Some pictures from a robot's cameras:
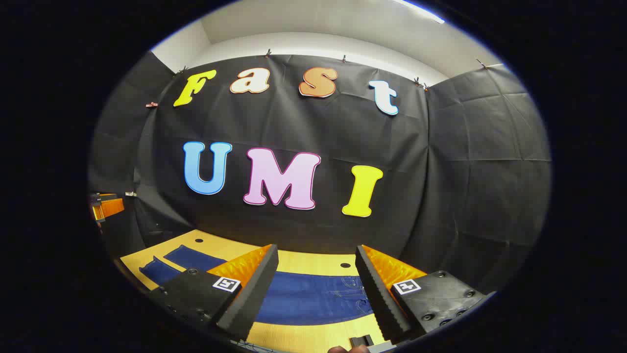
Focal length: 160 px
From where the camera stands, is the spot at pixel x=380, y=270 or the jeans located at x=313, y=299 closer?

The spot at pixel x=380, y=270

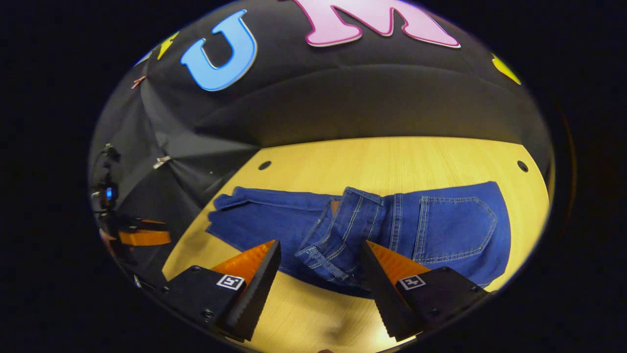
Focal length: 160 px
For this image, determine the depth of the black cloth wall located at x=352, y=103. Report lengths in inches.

~13.2 inches

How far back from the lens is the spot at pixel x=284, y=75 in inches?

~11.7 inches

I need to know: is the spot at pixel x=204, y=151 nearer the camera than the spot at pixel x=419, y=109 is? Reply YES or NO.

NO

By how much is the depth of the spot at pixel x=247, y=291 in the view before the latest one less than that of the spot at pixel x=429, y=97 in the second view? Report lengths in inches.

7.0 inches

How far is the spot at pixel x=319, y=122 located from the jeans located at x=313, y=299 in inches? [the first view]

~32.4 inches

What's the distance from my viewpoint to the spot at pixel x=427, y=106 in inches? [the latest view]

~10.3 inches

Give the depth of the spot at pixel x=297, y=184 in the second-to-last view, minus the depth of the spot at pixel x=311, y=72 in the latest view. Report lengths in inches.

16.7 inches

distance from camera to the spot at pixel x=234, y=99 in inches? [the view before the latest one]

~26.1 inches

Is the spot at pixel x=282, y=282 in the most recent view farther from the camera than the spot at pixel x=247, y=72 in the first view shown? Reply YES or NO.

NO

